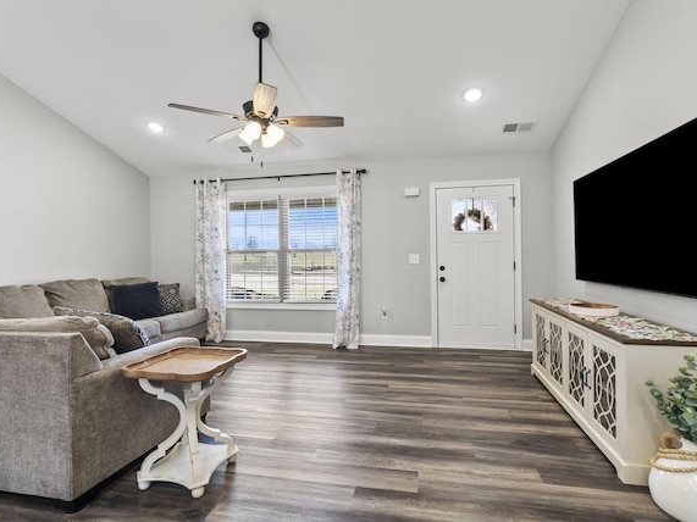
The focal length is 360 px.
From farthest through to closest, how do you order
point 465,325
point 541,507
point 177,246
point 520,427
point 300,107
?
point 177,246, point 465,325, point 300,107, point 520,427, point 541,507

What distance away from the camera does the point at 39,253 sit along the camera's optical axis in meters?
3.92

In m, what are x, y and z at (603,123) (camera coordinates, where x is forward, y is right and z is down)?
(2.92, 2.11, -1.14)

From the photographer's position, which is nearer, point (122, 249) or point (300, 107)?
point (300, 107)

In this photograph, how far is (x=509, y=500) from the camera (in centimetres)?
168

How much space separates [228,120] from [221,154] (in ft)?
2.67

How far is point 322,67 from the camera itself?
3145 mm

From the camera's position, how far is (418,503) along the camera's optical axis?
1.68m

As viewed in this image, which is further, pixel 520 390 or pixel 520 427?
pixel 520 390

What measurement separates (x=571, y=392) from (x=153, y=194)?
5684 millimetres

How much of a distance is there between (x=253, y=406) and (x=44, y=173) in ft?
11.5

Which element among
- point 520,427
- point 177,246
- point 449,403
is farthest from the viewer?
point 177,246

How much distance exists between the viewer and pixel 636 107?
8.10ft

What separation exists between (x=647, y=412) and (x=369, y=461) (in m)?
1.47

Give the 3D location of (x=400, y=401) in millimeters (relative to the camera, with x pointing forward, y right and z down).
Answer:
(2854, 423, 1129)

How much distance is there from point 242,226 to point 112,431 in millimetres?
3595

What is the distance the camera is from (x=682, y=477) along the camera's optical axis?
60.5 inches

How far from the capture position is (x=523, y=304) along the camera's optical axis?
4.28 metres

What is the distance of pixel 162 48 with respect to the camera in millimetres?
3051

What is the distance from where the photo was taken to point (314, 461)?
2.04 m

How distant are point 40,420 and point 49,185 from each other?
3.41 m

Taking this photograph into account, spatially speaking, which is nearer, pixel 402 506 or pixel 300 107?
pixel 402 506

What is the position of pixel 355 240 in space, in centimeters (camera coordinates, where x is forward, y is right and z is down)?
(460, 10, -26)
